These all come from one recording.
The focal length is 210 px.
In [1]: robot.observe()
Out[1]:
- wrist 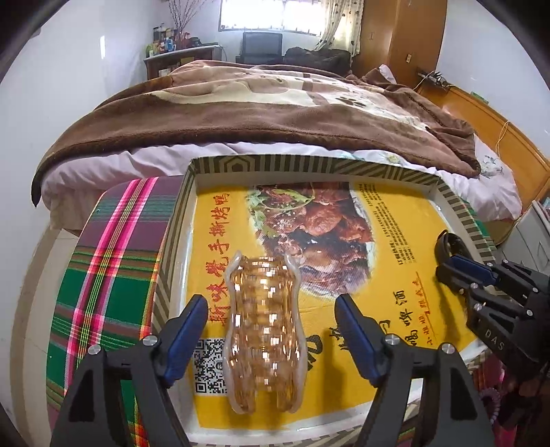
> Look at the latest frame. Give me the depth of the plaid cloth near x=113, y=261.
Approx. 0.149 m
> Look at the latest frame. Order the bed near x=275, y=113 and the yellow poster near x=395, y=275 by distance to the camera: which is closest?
The yellow poster
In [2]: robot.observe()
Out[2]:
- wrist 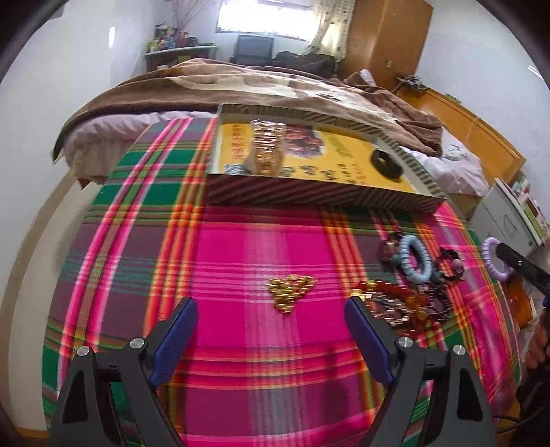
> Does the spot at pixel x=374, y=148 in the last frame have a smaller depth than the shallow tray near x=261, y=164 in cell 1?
No
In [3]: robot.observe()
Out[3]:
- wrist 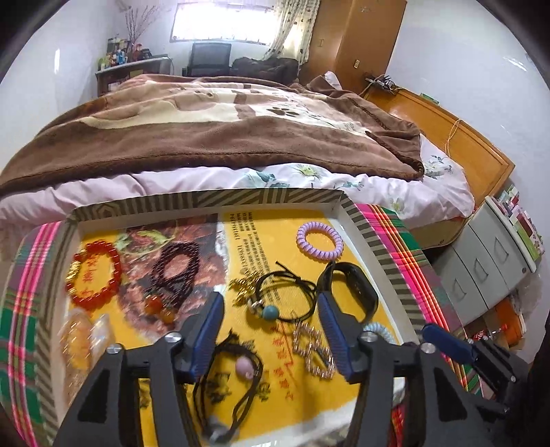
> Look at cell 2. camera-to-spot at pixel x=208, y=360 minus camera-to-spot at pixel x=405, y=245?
Approx. -0.068 m
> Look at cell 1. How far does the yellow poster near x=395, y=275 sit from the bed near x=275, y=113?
Approx. 0.480 m
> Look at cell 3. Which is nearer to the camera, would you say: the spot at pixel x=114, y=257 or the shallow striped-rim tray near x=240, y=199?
The spot at pixel x=114, y=257
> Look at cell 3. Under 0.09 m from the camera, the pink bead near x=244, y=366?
No
